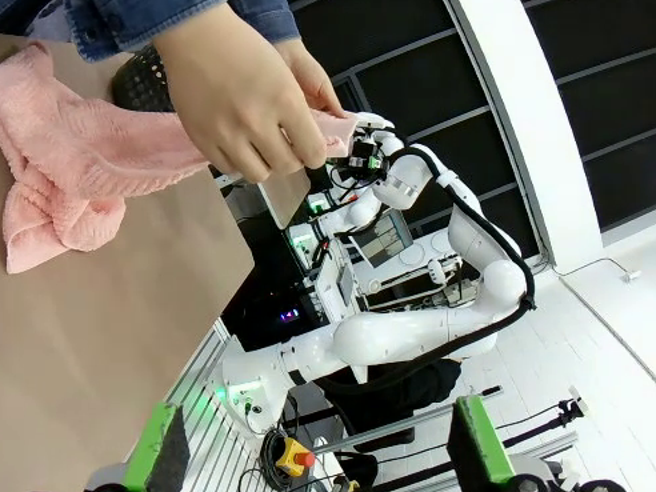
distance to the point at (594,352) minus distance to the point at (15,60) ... 8.7ft.
